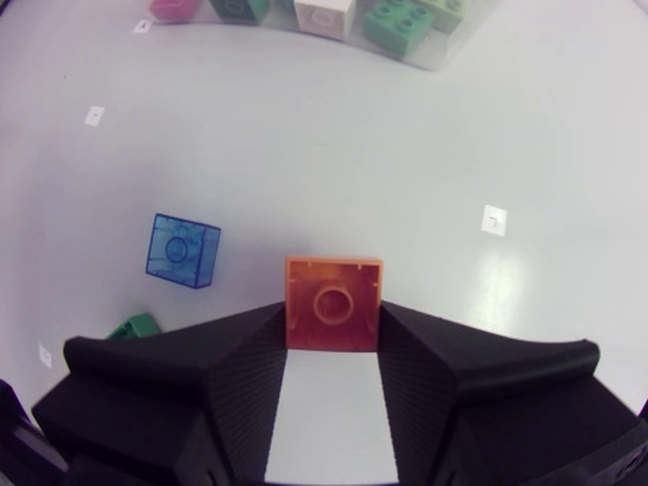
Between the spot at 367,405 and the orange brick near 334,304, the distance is 3.7 inches.
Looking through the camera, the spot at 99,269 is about 6.4 inches away.
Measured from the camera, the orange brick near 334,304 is 3.8 inches away.
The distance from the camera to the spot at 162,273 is 5.4 inches.
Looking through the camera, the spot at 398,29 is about 5.1 inches away.
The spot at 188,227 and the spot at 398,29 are 5.8 inches apart.
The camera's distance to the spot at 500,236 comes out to 6.1 inches.
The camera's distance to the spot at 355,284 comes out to 3.8 inches.
